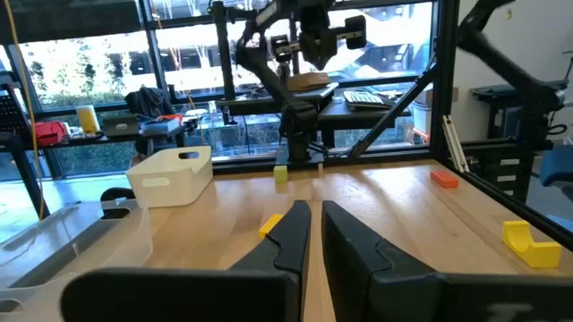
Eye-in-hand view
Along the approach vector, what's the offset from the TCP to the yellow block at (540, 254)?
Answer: The forward offset of the yellow block at (540, 254) from the gripper's fingertips along the approach axis is 19.0 centimetres.
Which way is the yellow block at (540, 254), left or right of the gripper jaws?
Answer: With respect to the fingers, the yellow block at (540, 254) is located on the right.
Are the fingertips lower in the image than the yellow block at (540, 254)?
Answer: No.
